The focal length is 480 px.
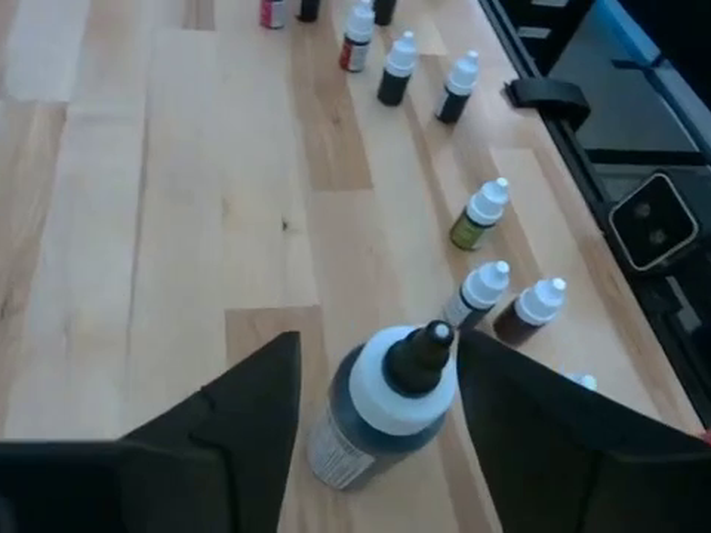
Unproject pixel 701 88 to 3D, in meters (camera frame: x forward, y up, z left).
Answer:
(1.952, 0.713, -1.380)

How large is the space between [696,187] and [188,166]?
279 mm

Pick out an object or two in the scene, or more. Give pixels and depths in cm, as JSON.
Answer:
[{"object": "white collar", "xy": [379, 422], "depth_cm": 12.6}]

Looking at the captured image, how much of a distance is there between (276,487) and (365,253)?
0.186 meters

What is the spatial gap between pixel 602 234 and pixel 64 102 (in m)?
0.339

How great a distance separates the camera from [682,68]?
202.6 cm

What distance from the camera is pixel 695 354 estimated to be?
0.266 meters

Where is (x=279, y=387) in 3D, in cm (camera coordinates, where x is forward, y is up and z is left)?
(8.3, -2.1, 1.3)

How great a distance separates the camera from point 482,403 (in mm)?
90

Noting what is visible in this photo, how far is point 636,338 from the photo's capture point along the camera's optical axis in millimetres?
268

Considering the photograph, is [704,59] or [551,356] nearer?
[551,356]

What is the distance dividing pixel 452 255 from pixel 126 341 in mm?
174

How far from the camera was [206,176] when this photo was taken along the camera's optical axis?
270 millimetres

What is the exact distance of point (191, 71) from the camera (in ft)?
1.035

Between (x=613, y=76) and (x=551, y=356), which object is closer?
(x=551, y=356)

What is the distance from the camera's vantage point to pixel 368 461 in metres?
0.144

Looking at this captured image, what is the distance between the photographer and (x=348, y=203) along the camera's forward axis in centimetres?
28.0

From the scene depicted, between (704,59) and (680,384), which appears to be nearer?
(680,384)
